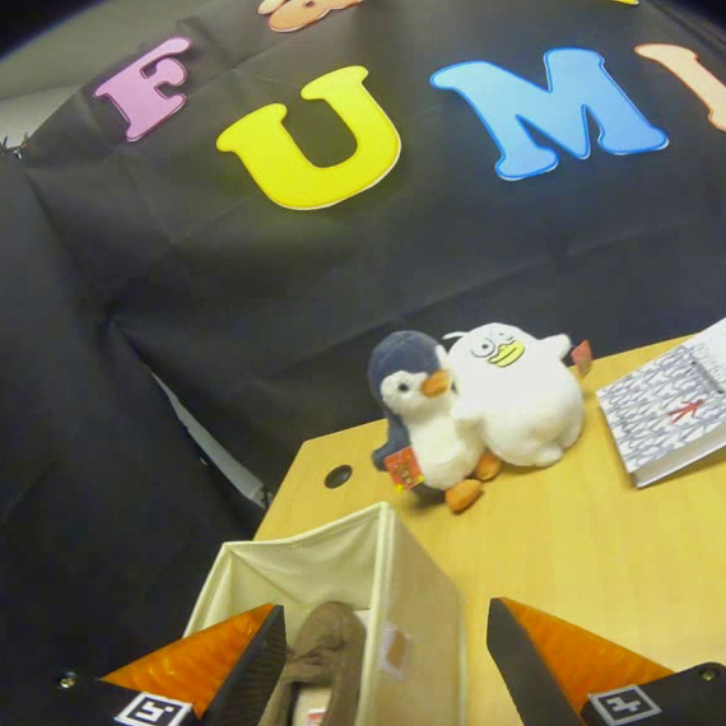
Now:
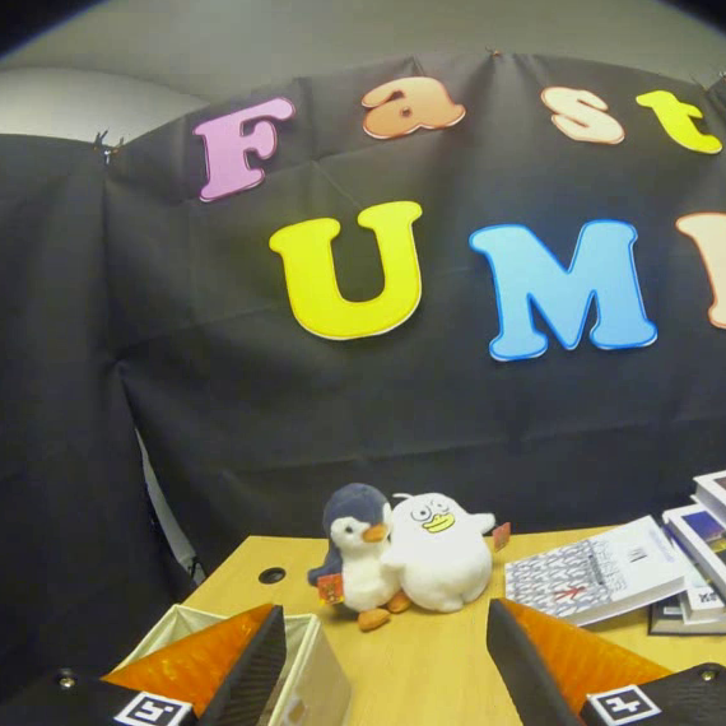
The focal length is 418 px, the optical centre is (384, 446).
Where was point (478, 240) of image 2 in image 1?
[440, 79]
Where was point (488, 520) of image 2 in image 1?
[562, 342]
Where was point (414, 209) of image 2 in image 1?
[358, 71]
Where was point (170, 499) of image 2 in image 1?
[215, 434]
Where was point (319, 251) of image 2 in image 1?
[273, 134]
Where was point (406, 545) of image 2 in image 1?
[477, 391]
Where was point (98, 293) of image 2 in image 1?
[63, 260]
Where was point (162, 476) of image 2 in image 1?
[198, 412]
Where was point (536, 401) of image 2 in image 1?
[567, 215]
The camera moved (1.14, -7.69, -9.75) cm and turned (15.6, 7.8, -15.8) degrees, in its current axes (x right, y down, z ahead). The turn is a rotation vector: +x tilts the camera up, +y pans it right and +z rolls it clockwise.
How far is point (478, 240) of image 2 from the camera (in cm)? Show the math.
Same point in image 1: (440, 79)
Lens distortion: too large to triangulate
Depth: about 69.4 cm
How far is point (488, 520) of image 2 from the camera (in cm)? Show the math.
Same point in image 1: (562, 342)
Lens distortion: too large to triangulate
Depth: about 61.7 cm
